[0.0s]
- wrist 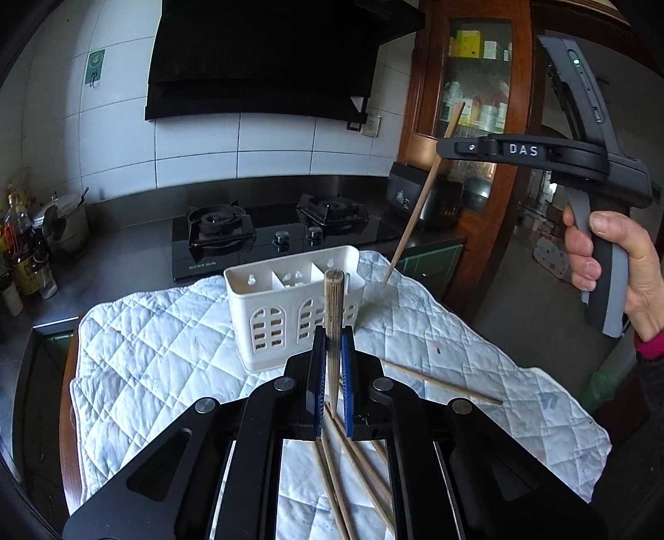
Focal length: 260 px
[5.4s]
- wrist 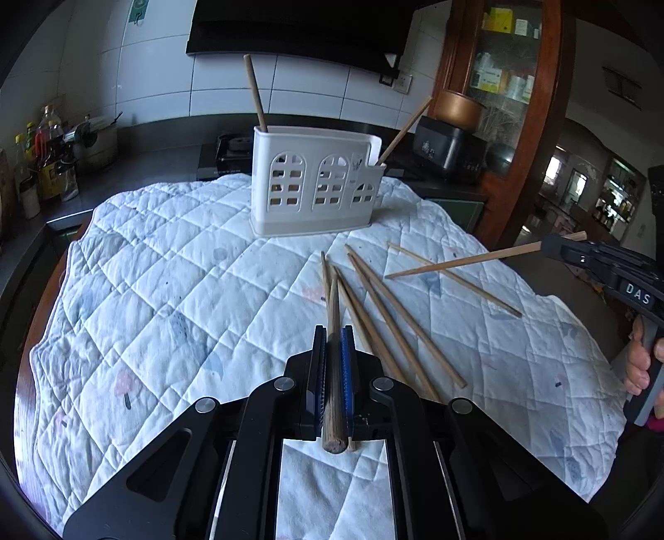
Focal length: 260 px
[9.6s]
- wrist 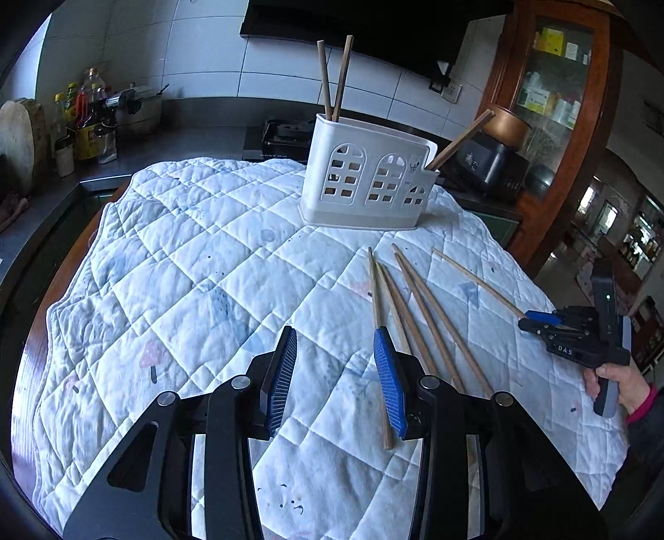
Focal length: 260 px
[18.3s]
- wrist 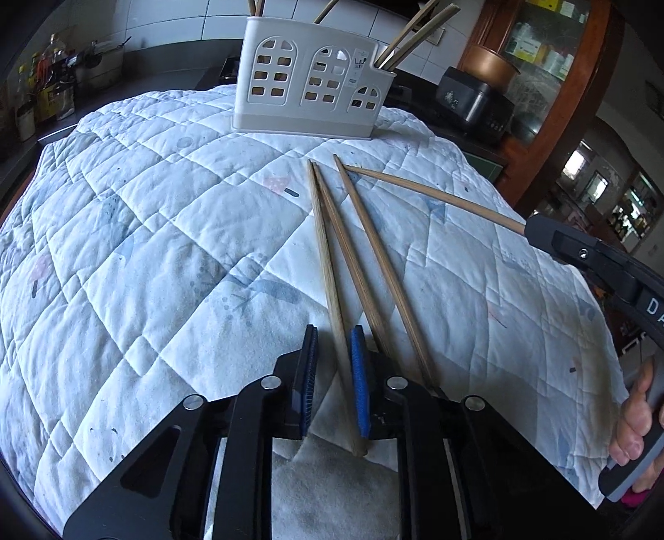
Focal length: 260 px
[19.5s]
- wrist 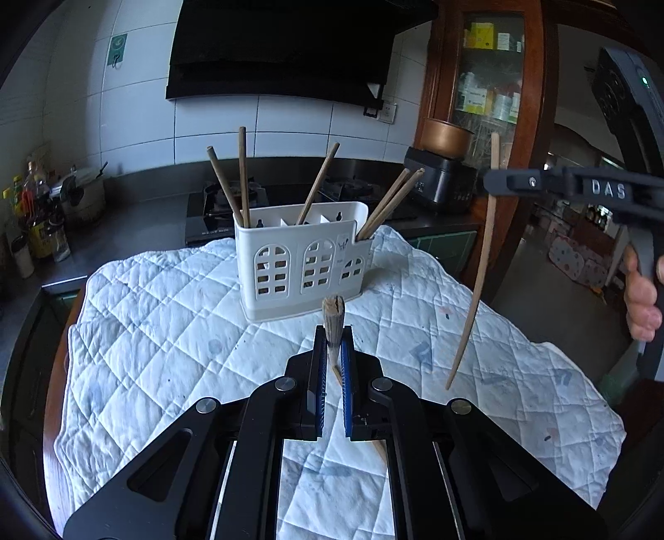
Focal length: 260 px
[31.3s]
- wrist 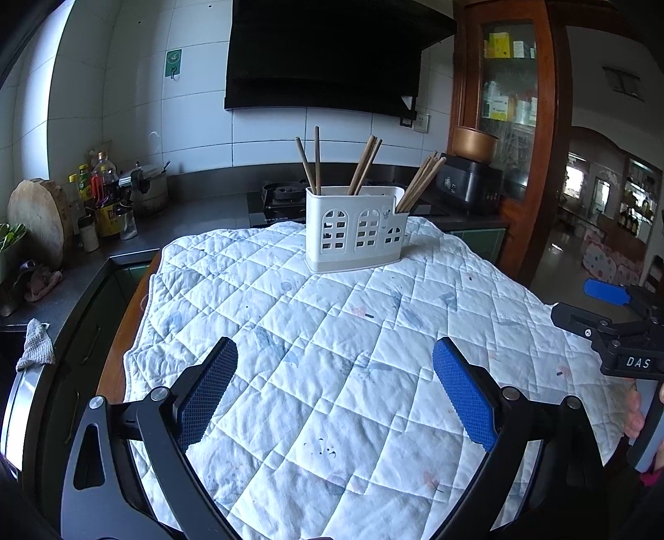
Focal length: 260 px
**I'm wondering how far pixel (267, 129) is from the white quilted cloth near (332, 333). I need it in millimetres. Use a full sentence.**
In the real scene, the white quilted cloth near (332, 333) and pixel (267, 129) are separated by 990 mm, point to point.

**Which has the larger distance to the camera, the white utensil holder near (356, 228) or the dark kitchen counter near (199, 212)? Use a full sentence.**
Between the dark kitchen counter near (199, 212) and the white utensil holder near (356, 228), the one that lies farther from the camera is the dark kitchen counter.

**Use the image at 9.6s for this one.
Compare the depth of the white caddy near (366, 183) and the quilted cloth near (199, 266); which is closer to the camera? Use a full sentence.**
The nearer to the camera, of the white caddy near (366, 183) and the quilted cloth near (199, 266), is the quilted cloth.

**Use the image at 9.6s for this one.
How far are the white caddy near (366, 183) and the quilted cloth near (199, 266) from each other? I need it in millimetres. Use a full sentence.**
The actual distance between the white caddy near (366, 183) and the quilted cloth near (199, 266) is close to 229 mm.

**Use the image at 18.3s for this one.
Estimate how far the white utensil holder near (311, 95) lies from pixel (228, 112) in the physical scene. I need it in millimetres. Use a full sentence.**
Taking depth into account, pixel (228, 112) and the white utensil holder near (311, 95) are 129 mm apart.

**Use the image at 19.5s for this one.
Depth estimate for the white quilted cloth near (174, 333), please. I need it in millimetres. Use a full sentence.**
Seen from the camera, the white quilted cloth near (174, 333) lies at a depth of 295 mm.

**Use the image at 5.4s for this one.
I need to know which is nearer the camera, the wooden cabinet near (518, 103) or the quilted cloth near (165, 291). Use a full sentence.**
Between the wooden cabinet near (518, 103) and the quilted cloth near (165, 291), the one more in the foreground is the quilted cloth.

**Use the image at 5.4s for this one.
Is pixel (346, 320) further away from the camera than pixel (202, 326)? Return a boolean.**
True

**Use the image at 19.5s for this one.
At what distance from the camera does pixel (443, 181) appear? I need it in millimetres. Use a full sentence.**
Pixel (443, 181) sits 884 mm from the camera.

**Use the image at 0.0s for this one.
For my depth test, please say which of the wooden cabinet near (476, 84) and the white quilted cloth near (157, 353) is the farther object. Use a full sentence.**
Of the wooden cabinet near (476, 84) and the white quilted cloth near (157, 353), the one sitting further away is the wooden cabinet.

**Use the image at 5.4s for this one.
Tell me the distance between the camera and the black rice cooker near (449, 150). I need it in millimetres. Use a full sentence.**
The camera is separated from the black rice cooker near (449, 150) by 855 mm.

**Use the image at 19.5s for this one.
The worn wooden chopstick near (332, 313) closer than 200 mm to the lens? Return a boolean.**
True

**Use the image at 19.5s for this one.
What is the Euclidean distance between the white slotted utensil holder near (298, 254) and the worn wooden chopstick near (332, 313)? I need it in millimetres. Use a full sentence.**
As the crow flies, the white slotted utensil holder near (298, 254) to the worn wooden chopstick near (332, 313) is 209 mm.

